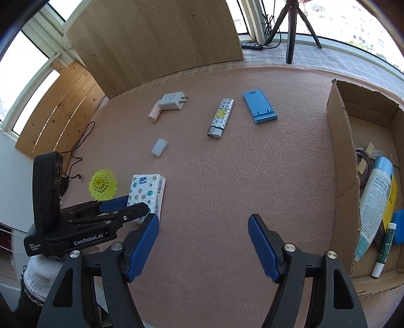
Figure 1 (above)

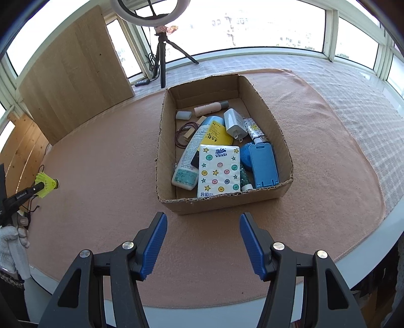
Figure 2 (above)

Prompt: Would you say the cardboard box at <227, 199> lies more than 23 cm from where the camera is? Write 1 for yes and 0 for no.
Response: 0

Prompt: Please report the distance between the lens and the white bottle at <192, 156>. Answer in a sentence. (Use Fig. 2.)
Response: The range from the camera to the white bottle at <192, 156> is 22.8 cm.

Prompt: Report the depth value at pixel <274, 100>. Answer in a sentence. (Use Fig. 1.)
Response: The depth at pixel <274, 100> is 22.2 cm.

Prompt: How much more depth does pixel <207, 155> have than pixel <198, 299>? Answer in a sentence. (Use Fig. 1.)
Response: Along the optical axis, pixel <207, 155> is offset behind pixel <198, 299> by 7.5 cm.

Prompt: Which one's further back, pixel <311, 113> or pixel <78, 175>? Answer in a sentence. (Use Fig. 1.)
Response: Comparing pixel <311, 113> with pixel <78, 175>, the object at greater depth is pixel <78, 175>.

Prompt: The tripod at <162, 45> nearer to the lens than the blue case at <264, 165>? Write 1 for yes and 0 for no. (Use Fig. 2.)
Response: 0

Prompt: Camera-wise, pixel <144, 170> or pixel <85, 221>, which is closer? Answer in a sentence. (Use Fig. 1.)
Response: In the comparison between pixel <144, 170> and pixel <85, 221>, the closer to the camera is pixel <85, 221>.

